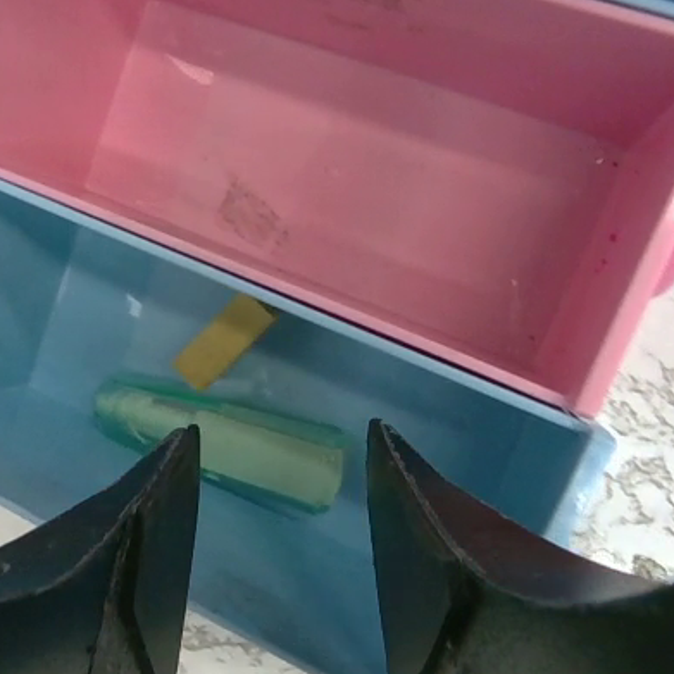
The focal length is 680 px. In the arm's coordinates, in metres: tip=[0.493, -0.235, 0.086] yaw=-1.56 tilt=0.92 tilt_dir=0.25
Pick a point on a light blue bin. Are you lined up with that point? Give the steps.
Light blue bin: at (24, 302)
Spot straight below the gripper: (346, 417)
Gap right in the picture ~ -0.103 m
Gap up in the picture ~ 0.038 m
Picture right, in the arm's axes = (cos(yaw), sin(yaw)) = (cos(-1.56), sin(-1.56)) = (0.011, -1.000)
Picture up, in the arm's axes = (-sin(yaw), cos(yaw)) = (1.000, 0.011)
Move = gap right * picture right + gap up * picture up = -0.103 * (0.011, -1.000) + 0.038 * (1.000, 0.011) = (0.037, 0.103) m
Target = tip + move = (0.493, -0.235) + (0.037, 0.103) = (0.530, -0.132) m
Length of the move = sqrt(0.037**2 + 0.103**2) = 0.109 m
Lined up (within 0.02 m)? 0.109 >= 0.02, so no
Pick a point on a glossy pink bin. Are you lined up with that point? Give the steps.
Glossy pink bin: at (457, 156)
Spot straight below the gripper: (346, 417)
Gap right in the picture ~ 0.035 m
Gap up in the picture ~ 0.079 m
Picture right, in the arm's axes = (cos(yaw), sin(yaw)) = (cos(-1.56), sin(-1.56)) = (0.011, -1.000)
Picture up, in the arm's axes = (-sin(yaw), cos(yaw)) = (1.000, 0.011)
Move = gap right * picture right + gap up * picture up = 0.035 * (0.011, -1.000) + 0.079 * (1.000, 0.011) = (0.079, -0.034) m
Target = tip + move = (0.493, -0.235) + (0.079, -0.034) = (0.572, -0.269) m
Length of the move = sqrt(0.079**2 + (-0.034)**2) = 0.086 m
Lined up (within 0.02 m)? 0.086 >= 0.02, so no
